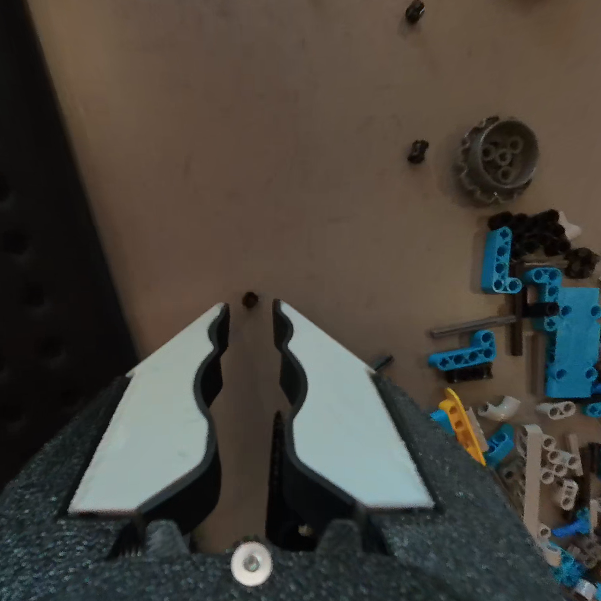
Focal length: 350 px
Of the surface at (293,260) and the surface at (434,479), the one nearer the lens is the surface at (434,479).
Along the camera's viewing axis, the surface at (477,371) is 7in out.
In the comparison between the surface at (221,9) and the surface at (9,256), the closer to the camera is the surface at (9,256).
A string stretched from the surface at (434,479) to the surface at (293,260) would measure 5in.
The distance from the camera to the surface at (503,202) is 8in.
